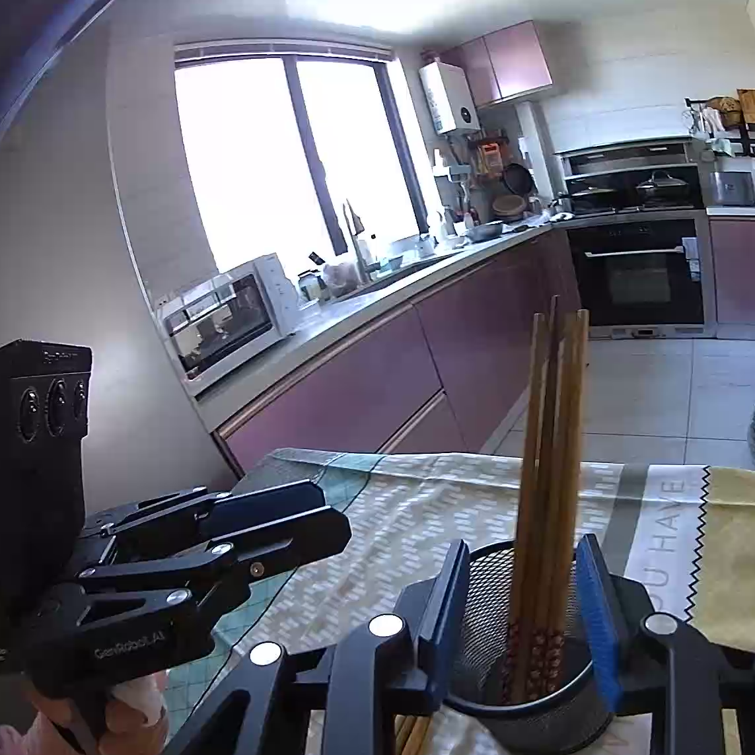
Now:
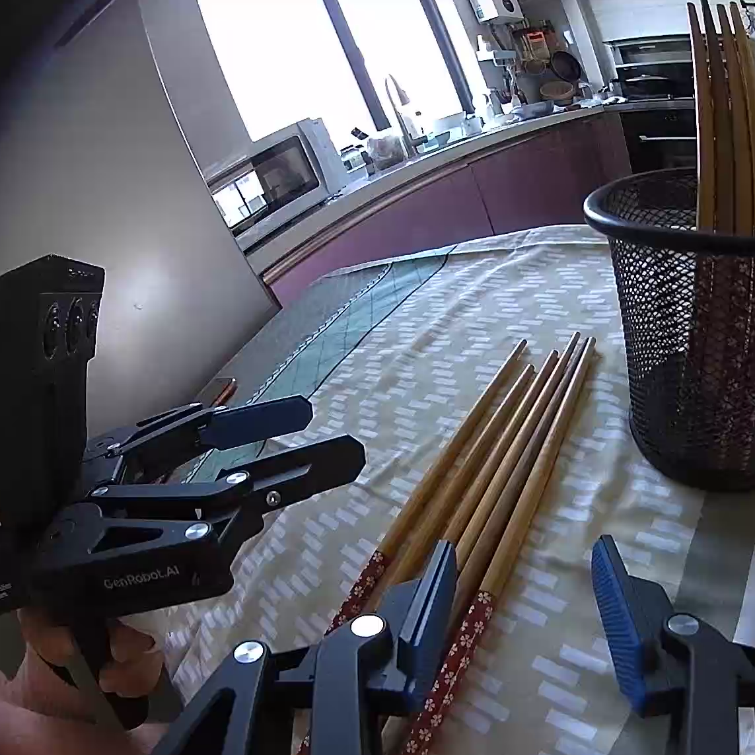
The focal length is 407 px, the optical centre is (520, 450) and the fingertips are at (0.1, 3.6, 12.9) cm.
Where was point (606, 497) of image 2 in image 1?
[457, 754]
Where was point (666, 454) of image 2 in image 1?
[499, 724]
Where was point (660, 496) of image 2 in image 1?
out of view
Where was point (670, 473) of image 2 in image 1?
[500, 742]
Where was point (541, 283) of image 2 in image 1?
[439, 533]
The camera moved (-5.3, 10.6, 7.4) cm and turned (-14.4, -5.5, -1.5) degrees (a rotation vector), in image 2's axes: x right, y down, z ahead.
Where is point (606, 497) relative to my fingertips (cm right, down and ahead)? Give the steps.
Same point in image 1: (457, 754)
Lens distortion: too large to triangulate
Depth ≈ 15.2 cm
Right of the camera = (x - centre x) * depth / focal length = (606 - 520) * 15.2 / 407 = 3.2 cm
Down from the camera = (y - centre y) * depth / focal length = (497 - 450) * 15.2 / 407 = 1.8 cm
Offset = (right, down, depth) - fingertips = (3.2, 1.8, 15.2) - (0.1, 3.6, 12.9) = (3.1, -1.8, 2.3) cm
Would the fingertips close on that exact spot? no
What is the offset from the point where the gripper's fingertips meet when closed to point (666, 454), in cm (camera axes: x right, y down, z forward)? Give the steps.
Same point in image 1: (499, 724)
Lens distortion: too large to triangulate
Depth ≈ 14.6 cm
Right of the camera ≈ 5.5 cm
Down from the camera ≈ 0.1 cm
Offset = (right, down, depth) - fingertips = (5.5, 0.1, 14.6) - (0.1, 3.6, 12.9) = (5.4, -3.5, 1.7) cm
Would the fingertips close on that exact spot? no
